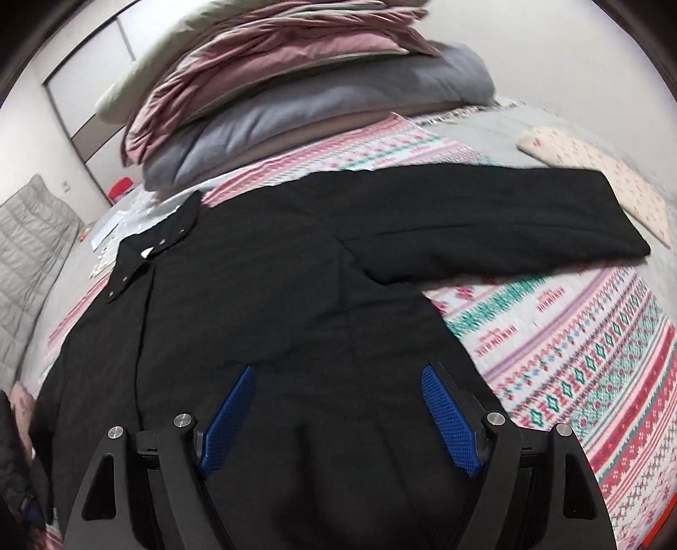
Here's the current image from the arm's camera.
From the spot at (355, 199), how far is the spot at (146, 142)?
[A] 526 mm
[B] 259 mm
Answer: A
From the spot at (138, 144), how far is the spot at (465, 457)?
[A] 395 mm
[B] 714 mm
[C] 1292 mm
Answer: B
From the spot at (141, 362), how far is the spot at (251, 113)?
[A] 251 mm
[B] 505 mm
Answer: B
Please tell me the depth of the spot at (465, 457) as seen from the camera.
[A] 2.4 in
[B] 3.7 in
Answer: A
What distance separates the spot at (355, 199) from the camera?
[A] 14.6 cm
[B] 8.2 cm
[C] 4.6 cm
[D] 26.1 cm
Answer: D
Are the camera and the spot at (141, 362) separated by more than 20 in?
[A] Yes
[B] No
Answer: B
